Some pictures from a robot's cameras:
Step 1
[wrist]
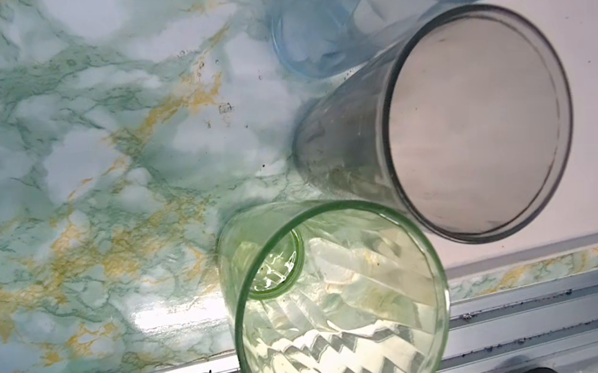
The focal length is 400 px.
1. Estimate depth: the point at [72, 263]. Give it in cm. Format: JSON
{"result_cm": 23.6}
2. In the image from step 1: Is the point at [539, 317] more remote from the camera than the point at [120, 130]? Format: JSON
{"result": true}
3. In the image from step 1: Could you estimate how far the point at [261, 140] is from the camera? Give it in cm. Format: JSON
{"result_cm": 27.6}
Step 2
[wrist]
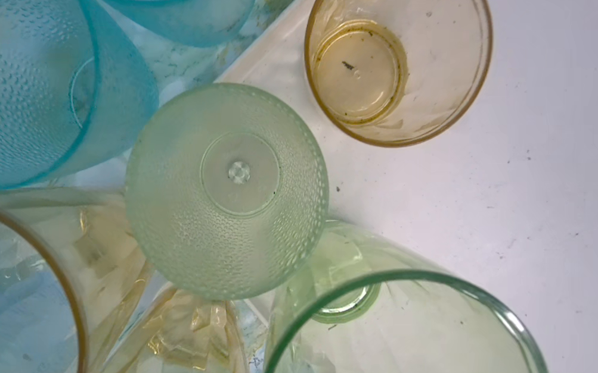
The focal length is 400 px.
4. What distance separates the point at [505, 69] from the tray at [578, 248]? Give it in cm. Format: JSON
{"result_cm": 11.2}
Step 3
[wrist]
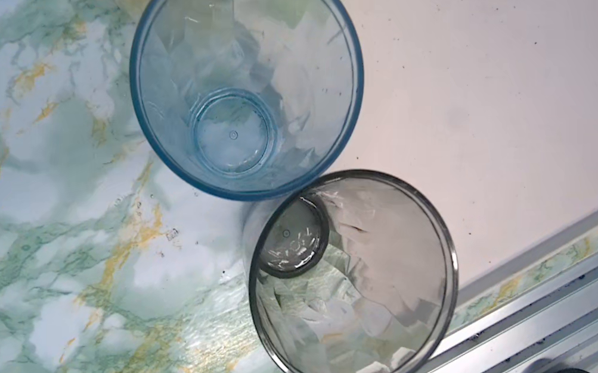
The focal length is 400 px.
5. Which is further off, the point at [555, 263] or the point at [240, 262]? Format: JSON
{"result": "point at [555, 263]"}
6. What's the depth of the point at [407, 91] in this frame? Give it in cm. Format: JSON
{"result_cm": 30.8}
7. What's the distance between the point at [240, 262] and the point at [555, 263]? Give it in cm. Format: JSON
{"result_cm": 24.9}
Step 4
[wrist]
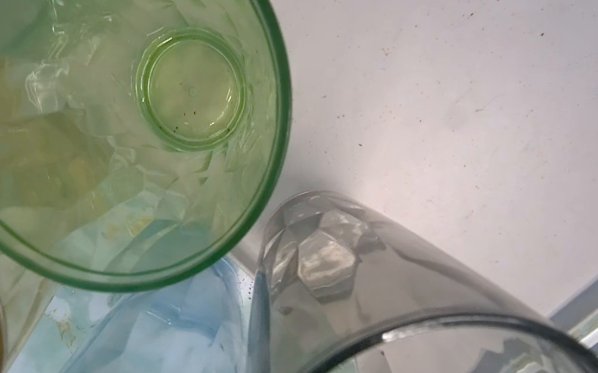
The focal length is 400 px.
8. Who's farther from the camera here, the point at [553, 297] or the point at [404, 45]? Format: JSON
{"result": "point at [553, 297]"}
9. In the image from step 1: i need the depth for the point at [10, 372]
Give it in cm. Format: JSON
{"result_cm": 22.5}
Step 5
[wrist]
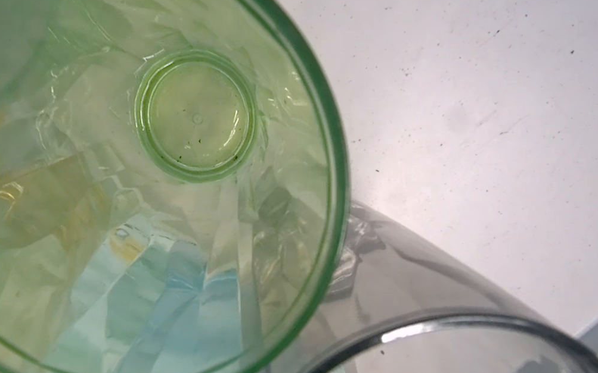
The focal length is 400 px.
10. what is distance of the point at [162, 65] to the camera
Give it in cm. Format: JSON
{"result_cm": 18.8}
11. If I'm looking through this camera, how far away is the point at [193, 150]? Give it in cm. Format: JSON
{"result_cm": 20.3}
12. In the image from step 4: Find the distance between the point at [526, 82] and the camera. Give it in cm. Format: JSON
{"result_cm": 23.6}
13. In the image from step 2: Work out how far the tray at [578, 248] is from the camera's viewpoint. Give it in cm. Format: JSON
{"result_cm": 26.7}
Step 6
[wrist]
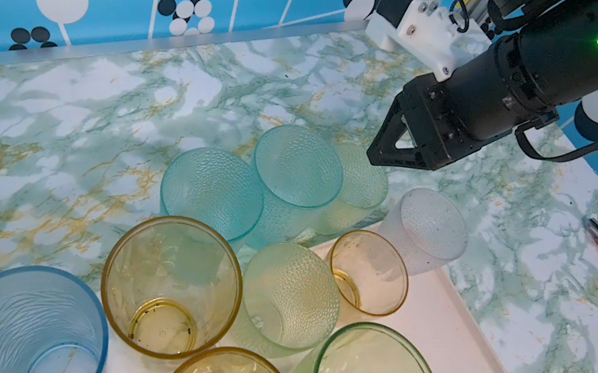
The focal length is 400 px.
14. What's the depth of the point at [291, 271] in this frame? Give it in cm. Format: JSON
{"result_cm": 30.4}
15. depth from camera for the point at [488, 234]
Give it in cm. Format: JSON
{"result_cm": 53.9}
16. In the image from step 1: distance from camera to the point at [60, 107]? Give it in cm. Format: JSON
{"result_cm": 23.3}
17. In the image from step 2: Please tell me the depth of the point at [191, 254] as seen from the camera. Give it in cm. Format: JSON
{"result_cm": 14.9}
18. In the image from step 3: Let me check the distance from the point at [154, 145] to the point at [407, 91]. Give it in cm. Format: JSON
{"result_cm": 21.9}
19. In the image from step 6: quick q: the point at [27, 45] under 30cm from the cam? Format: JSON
{"result": false}
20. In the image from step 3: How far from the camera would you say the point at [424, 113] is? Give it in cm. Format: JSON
{"result_cm": 31.2}
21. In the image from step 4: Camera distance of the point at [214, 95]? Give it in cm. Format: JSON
{"result_cm": 21.9}
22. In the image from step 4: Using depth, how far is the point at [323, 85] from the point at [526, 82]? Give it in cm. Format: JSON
{"result_cm": 10.8}
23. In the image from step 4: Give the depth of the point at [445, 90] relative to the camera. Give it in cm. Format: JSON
{"result_cm": 23.2}
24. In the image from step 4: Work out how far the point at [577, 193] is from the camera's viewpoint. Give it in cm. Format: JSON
{"result_cm": 25.3}
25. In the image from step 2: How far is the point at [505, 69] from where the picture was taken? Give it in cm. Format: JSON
{"result_cm": 25.3}
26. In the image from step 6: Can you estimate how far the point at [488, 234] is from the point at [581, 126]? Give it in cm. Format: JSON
{"result_cm": 34.0}
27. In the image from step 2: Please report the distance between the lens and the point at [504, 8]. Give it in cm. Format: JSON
{"result_cm": 24.9}
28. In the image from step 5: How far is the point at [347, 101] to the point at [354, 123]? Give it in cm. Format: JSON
{"result_cm": 1.1}
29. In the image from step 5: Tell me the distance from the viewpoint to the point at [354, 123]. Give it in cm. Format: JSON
{"result_cm": 21.1}
